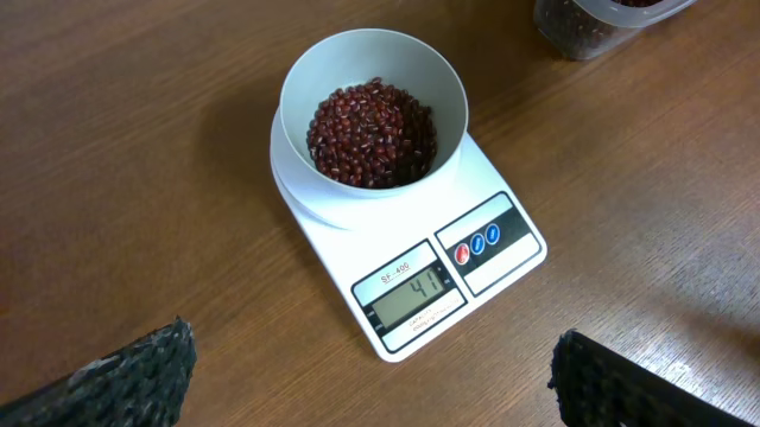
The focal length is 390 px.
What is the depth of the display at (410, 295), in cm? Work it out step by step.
Physical span ≈ 5.1 cm
Edge pixels: (379, 316), (439, 277)
Apparent span = √((439 − 379)² + (316 − 277)²) = 72 px
Depth = focal length × physical span ÷ apparent span = 390 × 5.1 ÷ 72 = 27.6 cm
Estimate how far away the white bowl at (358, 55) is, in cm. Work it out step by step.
Physical span ≈ 11.9 cm
Edge pixels: (280, 113), (467, 113)
Apparent span = 467 − 280 = 187 px
Depth = focal length × physical span ÷ apparent span = 390 × 11.9 ÷ 187 = 24.8 cm
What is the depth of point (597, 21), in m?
0.315
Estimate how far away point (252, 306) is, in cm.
28.4
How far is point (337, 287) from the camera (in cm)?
27.3
